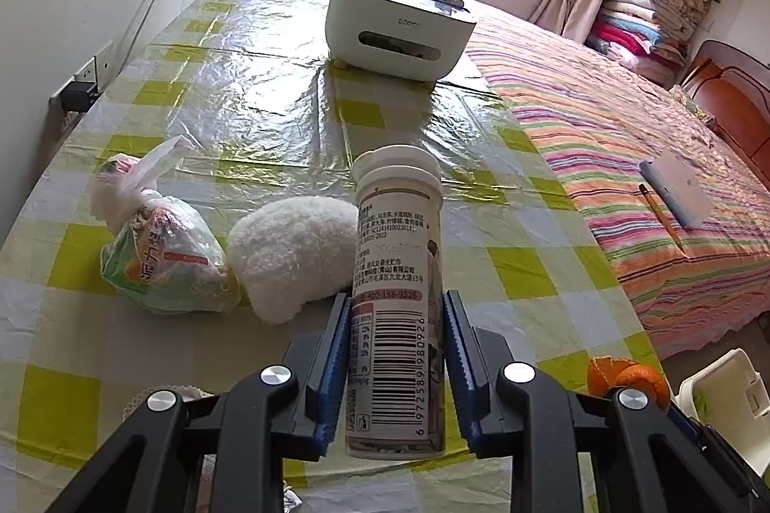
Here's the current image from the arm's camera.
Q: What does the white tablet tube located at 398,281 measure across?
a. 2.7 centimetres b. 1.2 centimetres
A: a.
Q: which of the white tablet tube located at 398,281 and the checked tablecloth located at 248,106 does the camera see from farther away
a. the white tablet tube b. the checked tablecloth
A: b.
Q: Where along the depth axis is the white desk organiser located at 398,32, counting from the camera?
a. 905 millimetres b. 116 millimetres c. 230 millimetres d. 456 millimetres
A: d.
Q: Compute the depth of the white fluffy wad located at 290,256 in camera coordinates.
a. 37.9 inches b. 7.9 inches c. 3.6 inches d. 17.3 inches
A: b.
